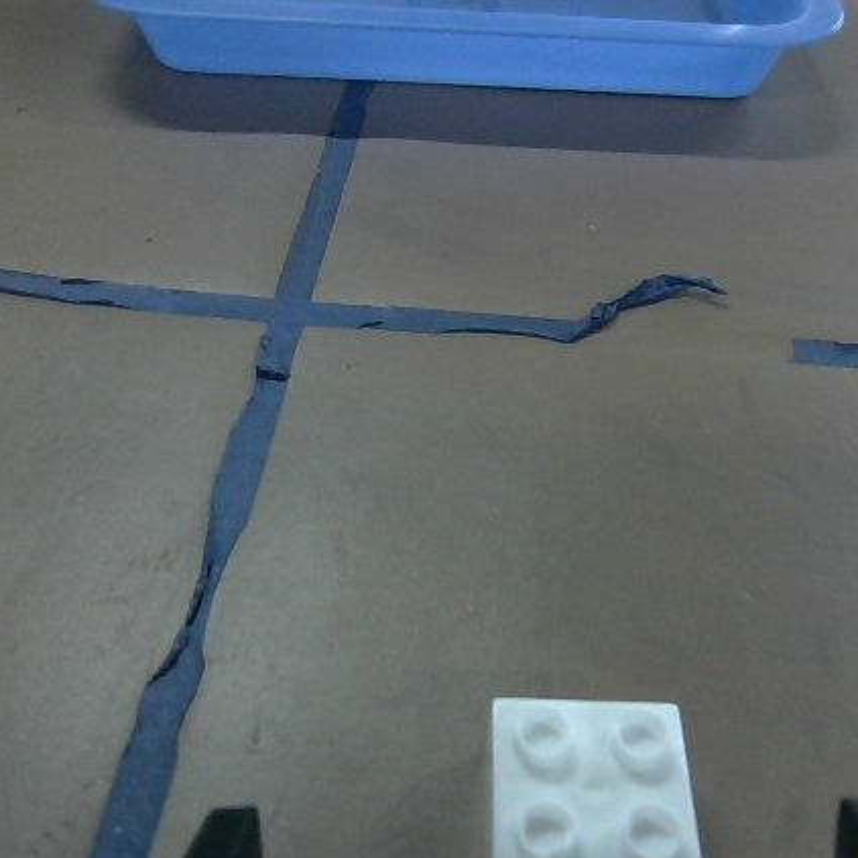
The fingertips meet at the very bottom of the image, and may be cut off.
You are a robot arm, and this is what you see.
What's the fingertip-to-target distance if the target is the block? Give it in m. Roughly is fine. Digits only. 0.02
